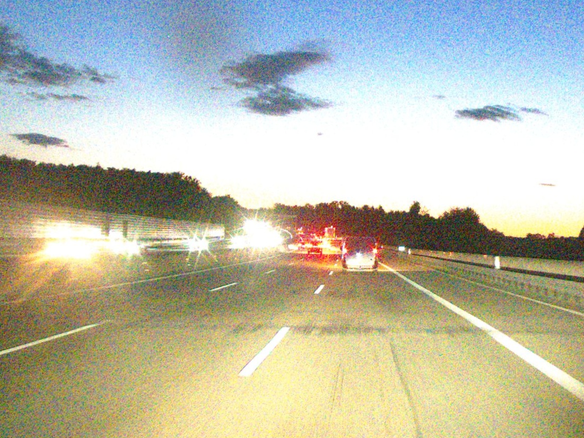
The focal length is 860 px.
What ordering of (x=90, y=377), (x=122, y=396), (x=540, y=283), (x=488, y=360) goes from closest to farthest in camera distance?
(x=122, y=396) < (x=90, y=377) < (x=488, y=360) < (x=540, y=283)

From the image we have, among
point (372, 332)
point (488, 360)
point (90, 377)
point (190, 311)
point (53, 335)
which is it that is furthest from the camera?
point (190, 311)

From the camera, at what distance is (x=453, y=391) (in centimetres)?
924

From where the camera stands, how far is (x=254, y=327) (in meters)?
16.3

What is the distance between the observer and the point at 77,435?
278 inches

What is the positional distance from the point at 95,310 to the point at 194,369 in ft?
31.7

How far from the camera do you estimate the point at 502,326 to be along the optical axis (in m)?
17.0

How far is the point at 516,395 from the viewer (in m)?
9.00

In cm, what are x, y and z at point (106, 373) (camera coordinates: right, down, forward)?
(-220, 176, 1048)

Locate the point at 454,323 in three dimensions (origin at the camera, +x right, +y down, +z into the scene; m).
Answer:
(3.40, 2.08, 17.66)

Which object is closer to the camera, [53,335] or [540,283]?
[53,335]

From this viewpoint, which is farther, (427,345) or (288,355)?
(427,345)

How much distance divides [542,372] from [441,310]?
10.7 metres

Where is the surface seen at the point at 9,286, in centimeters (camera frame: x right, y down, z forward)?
(-780, 179, 2472)

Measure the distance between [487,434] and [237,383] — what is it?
137 inches

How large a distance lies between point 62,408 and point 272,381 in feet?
8.42

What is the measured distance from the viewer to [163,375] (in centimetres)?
1033

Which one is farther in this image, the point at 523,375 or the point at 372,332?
the point at 372,332

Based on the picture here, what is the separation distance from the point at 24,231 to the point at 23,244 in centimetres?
132

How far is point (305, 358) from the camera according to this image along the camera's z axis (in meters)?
12.0

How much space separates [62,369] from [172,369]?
4.31ft

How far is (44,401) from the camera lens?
337 inches

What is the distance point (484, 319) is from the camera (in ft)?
61.1
